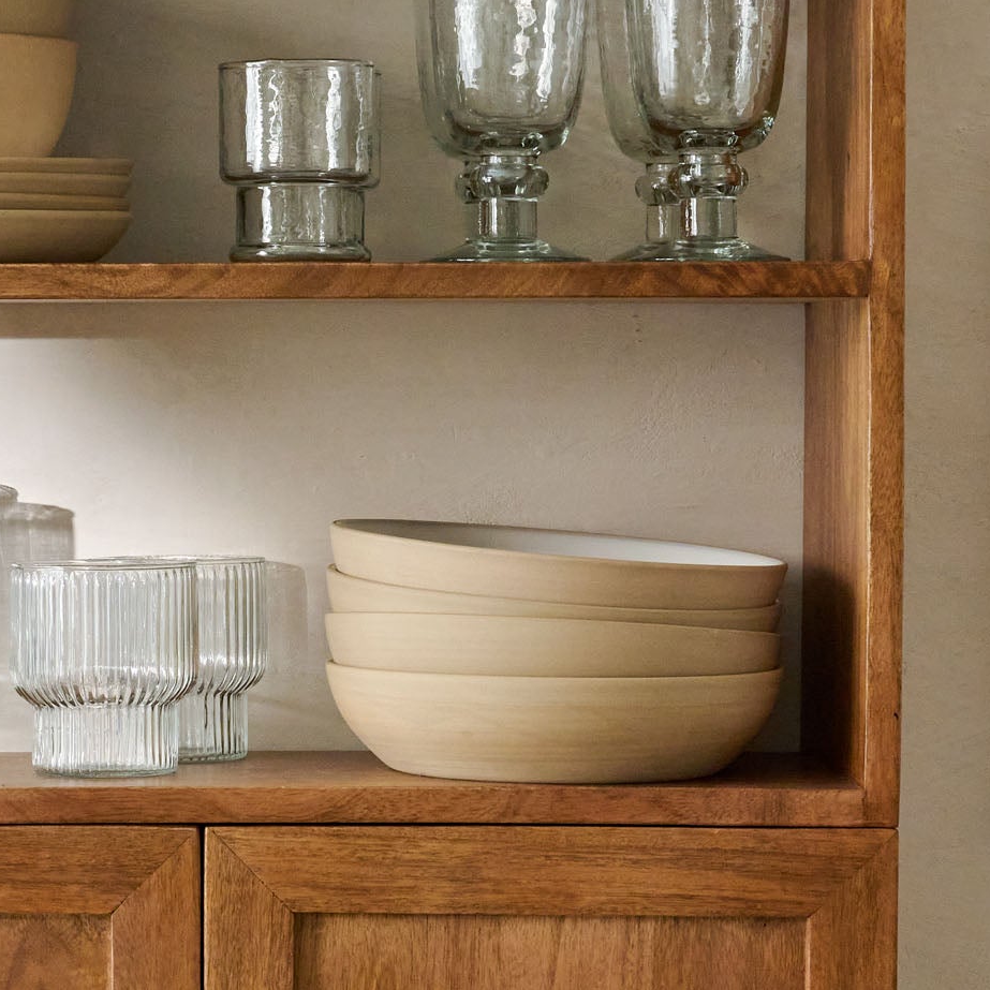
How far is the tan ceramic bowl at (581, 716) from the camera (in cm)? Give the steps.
Edges: (332, 696), (776, 702)
Real size ~ 29.0 cm
Size in the image = sqrt((776 - 332)**2 + (702 - 696)**2) = 444 px
Focal length ~ 1990 px
Depth = focal length * real size / size in the image = 1990 * 29.0 / 444 = 130.0 cm
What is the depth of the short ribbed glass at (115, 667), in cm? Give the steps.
Edges: (104, 562), (104, 776)
Real size ~ 14.6 cm
Size in the image = 776 - 562 = 214 px
Depth = focal length * real size / size in the image = 1990 * 14.6 / 214 = 135.8 cm
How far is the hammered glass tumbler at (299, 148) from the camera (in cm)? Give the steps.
Edges: (299, 60), (299, 259)
Real size ~ 13.6 cm
Size in the image = 259 - 60 = 199 px
Depth = focal length * real size / size in the image = 1990 * 13.6 / 199 = 136.0 cm
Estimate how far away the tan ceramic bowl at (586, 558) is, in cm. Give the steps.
Edges: (333, 547), (782, 584)
Real size ~ 29.7 cm
Size in the image = sqrt((782 - 333)**2 + (584 - 547)**2) = 451 px
Depth = focal length * real size / size in the image = 1990 * 29.7 / 451 = 131.0 cm
